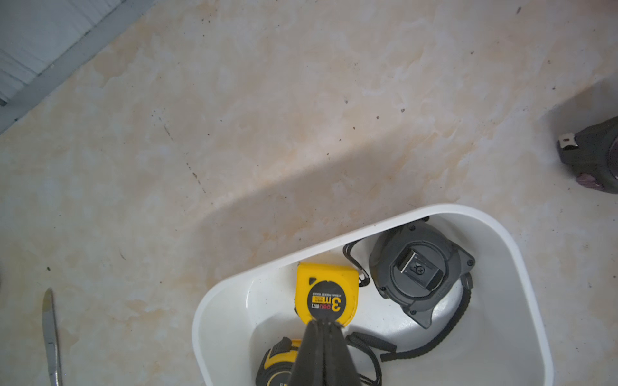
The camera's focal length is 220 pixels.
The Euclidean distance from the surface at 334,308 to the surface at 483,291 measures 5 inches.
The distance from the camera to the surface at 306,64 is 8 inches.
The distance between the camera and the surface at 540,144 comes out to 7 inches.
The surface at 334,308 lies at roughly 7 inches from the camera.
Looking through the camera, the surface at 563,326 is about 8 inches away.
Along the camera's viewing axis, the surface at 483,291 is 7 inches out.
